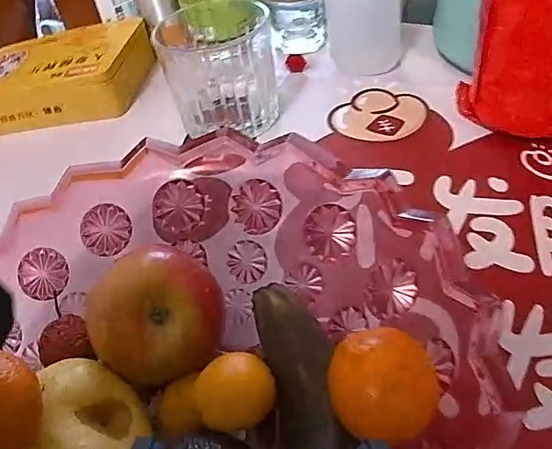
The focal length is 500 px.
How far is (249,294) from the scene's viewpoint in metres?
0.262

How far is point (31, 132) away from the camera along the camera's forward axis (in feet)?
1.389

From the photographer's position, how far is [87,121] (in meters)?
0.414

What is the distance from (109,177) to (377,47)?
0.245 metres

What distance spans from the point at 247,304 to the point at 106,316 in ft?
0.260

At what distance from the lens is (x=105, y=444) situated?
175mm

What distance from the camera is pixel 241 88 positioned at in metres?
0.351

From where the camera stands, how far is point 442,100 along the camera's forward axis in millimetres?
377

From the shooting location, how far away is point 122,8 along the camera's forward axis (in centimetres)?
47.3

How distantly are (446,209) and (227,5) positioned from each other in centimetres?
24.6

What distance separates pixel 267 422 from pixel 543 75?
282 millimetres

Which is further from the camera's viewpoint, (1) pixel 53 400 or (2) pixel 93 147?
(2) pixel 93 147

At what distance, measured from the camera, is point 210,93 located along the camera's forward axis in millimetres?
352

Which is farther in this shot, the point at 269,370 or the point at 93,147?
the point at 93,147

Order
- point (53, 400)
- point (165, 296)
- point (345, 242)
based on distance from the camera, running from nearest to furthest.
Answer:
point (53, 400)
point (165, 296)
point (345, 242)

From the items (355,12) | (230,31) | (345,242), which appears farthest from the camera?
(230,31)

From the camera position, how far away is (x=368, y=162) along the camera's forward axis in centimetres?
33.8

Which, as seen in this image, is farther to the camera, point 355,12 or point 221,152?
point 355,12

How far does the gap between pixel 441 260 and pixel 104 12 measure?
1.428 feet

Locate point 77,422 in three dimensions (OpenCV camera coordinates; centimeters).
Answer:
(-8.0, 7.6, 17.6)

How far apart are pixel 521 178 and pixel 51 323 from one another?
1.004 feet

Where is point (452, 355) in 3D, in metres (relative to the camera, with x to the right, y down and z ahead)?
(0.070, 0.049, 0.184)

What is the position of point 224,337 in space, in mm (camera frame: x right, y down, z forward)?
(-27, 57, 251)
